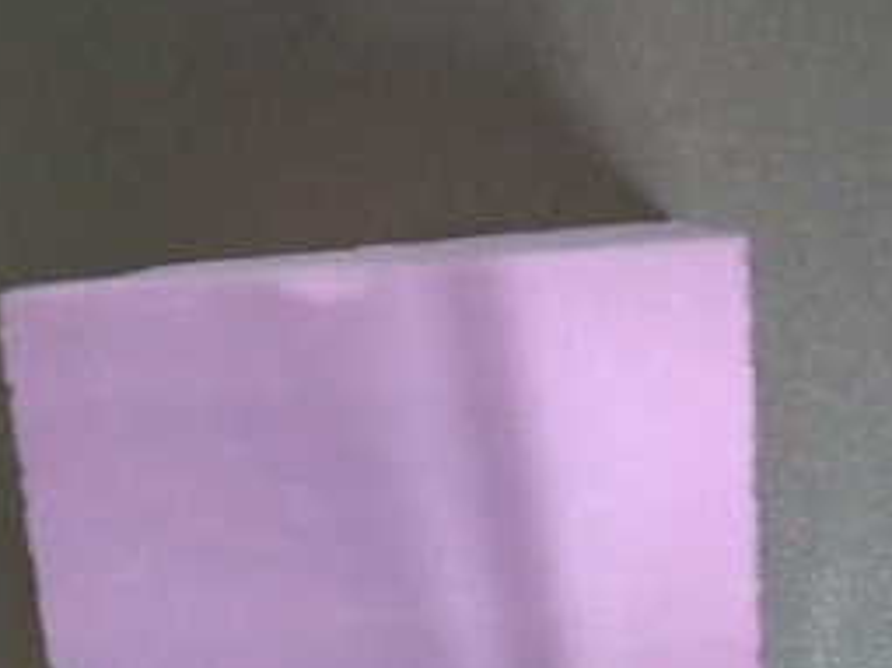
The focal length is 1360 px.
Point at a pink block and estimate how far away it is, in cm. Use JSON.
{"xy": [400, 543], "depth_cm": 11.7}
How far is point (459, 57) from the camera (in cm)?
16.1
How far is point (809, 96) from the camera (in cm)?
16.1
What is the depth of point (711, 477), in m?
0.12
